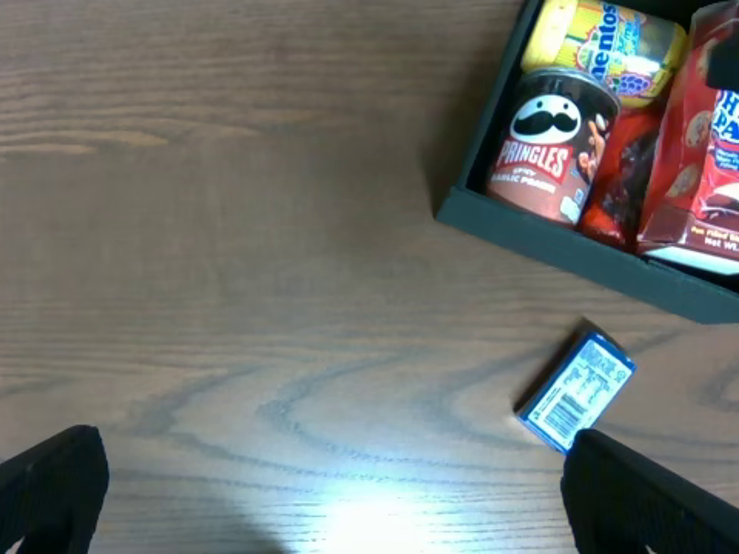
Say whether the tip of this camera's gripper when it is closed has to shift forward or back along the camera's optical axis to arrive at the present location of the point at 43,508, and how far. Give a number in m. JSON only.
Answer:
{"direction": "back", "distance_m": 0.021}

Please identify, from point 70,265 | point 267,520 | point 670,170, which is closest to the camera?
point 670,170

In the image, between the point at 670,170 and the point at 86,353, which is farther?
the point at 86,353

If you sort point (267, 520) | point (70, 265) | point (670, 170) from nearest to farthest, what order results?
point (670, 170)
point (267, 520)
point (70, 265)

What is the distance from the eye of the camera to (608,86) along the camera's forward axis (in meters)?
0.32

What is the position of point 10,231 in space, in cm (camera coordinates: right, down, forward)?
(-29.0, -3.7, 37.8)

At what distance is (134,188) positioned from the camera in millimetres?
383

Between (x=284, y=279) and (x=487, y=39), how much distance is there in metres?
0.25

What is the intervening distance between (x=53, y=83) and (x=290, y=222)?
237 mm

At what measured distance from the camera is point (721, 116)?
289mm

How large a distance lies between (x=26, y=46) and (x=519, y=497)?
52.9cm

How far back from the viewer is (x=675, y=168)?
0.991ft

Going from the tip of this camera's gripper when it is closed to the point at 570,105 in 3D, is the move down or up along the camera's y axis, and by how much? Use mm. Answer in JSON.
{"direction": "up", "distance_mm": 137}

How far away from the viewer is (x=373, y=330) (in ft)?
1.21

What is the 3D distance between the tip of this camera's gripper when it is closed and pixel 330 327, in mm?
275

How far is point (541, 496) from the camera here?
35.4 cm

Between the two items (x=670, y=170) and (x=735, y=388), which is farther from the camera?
(x=735, y=388)

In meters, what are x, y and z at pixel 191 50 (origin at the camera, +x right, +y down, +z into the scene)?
(-0.146, -0.187, 0.398)

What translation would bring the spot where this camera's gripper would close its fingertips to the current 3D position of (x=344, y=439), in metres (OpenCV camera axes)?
(-0.010, 0.083, 0.263)

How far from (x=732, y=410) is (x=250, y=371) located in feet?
1.11

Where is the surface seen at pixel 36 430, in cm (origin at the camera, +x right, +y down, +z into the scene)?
(-25.3, 11.7, 35.8)

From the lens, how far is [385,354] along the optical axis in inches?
14.42

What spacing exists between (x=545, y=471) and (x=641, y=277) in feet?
0.48

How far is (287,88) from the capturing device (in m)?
0.39

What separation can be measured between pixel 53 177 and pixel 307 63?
0.23 meters

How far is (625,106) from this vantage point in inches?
13.71
